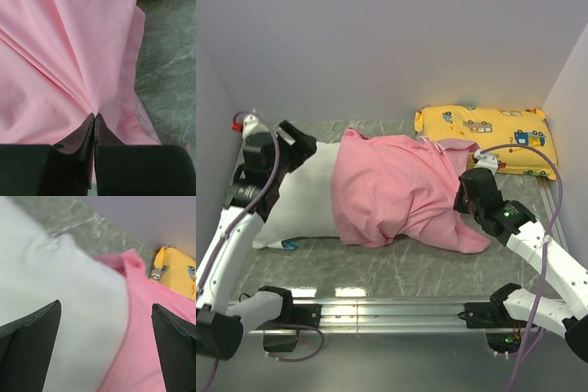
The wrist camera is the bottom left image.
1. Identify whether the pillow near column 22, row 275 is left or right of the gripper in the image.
Left
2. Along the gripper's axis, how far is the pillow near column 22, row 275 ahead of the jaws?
59 millimeters
